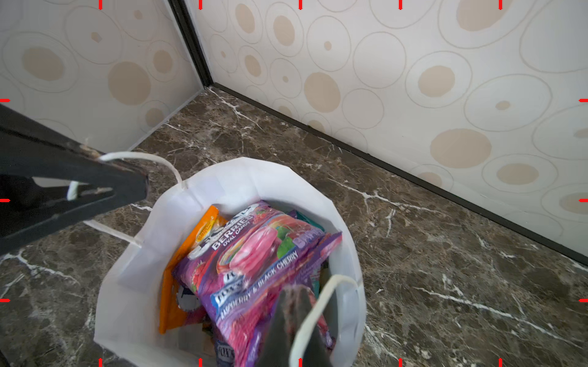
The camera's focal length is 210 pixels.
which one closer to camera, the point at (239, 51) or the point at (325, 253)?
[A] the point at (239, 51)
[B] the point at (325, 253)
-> B
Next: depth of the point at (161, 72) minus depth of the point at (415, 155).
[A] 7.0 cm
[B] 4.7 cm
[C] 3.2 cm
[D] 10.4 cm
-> D
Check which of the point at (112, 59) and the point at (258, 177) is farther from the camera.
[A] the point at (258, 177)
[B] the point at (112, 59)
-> B
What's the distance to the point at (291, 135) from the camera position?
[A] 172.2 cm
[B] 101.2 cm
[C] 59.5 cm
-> C
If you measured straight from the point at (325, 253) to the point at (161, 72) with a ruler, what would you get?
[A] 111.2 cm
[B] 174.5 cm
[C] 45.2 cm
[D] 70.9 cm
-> D
